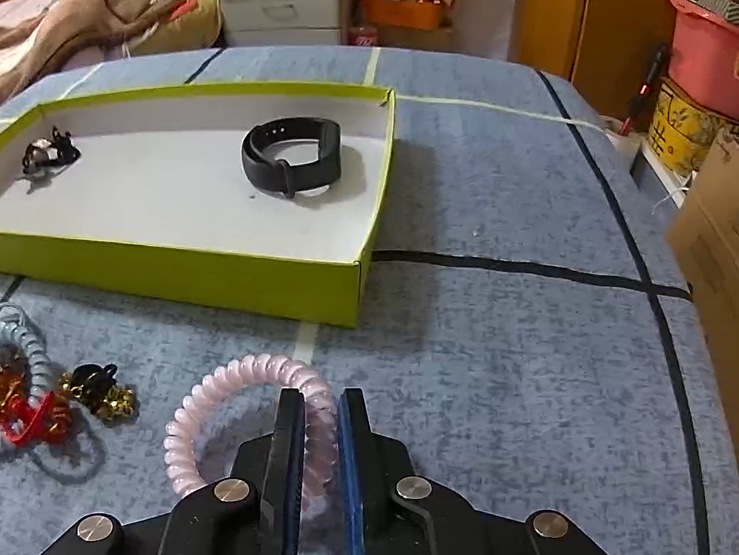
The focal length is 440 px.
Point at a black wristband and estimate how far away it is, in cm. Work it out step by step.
Pixel: (269, 174)
Opposite edges: (242, 158), (340, 158)
Size in pixels = 340 - 242 = 98 px
Physical size ≈ 5.0 cm
Distance = focal length × physical size / size in pixels = 440 × 5.0 / 98 = 22.4 cm
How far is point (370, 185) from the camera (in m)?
0.22
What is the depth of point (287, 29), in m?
1.22
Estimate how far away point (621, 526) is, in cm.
10.3
